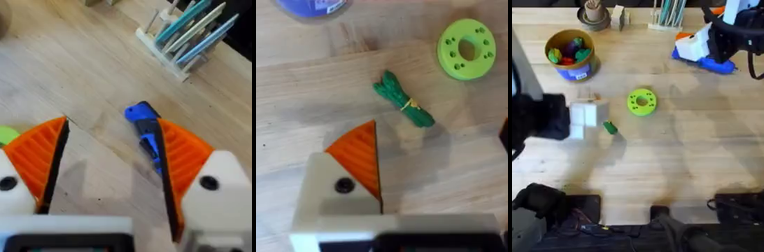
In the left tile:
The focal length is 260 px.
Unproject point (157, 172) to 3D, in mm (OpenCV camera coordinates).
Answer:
(50, 74, 414)

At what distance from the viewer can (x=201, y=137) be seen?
45.1 centimetres

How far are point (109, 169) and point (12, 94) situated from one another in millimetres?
196

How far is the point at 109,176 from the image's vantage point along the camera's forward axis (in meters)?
0.396

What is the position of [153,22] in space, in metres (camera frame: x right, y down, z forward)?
(0.053, -0.200, 0.500)

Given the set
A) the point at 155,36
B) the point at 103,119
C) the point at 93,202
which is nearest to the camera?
the point at 93,202

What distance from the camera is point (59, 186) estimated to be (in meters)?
0.375

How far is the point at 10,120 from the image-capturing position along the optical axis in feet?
1.264

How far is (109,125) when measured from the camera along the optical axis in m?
0.420

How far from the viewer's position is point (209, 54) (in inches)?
19.86

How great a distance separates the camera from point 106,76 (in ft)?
1.458

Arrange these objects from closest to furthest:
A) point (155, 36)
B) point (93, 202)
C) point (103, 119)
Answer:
point (93, 202), point (103, 119), point (155, 36)

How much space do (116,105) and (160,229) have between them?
0.205m

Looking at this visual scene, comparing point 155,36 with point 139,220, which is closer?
point 139,220

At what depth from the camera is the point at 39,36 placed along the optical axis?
438 millimetres

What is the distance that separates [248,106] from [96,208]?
33.0 centimetres

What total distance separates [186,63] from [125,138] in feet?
0.557

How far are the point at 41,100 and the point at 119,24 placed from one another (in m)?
0.211

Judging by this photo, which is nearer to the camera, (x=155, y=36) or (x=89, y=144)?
(x=89, y=144)

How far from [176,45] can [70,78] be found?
17.9 cm

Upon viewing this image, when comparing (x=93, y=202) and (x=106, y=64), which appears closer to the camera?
(x=93, y=202)

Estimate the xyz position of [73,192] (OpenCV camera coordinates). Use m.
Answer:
(-0.079, 0.100, 0.377)

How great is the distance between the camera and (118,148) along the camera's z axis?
1.355 ft
